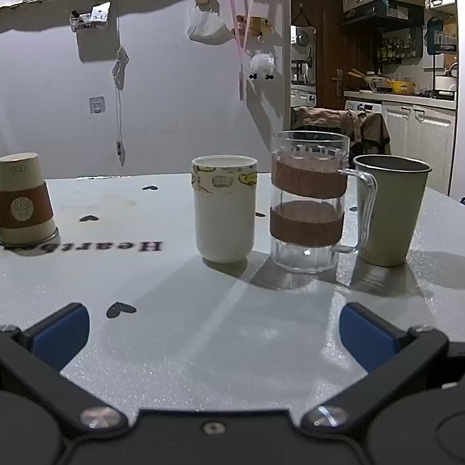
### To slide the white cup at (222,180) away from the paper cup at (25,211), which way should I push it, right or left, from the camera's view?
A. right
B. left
A

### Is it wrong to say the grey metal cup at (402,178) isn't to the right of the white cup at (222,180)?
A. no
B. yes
B

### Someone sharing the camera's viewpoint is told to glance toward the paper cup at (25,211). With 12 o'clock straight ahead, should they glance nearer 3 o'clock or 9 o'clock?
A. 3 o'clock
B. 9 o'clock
B

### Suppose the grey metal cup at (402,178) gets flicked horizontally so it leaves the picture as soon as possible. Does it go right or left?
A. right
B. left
A

